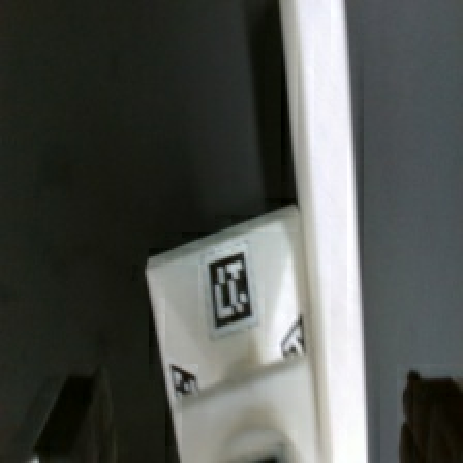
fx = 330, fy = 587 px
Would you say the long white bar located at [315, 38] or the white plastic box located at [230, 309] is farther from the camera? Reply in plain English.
That's the white plastic box.

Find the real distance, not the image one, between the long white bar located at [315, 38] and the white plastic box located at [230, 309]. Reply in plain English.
About 0.084 m.

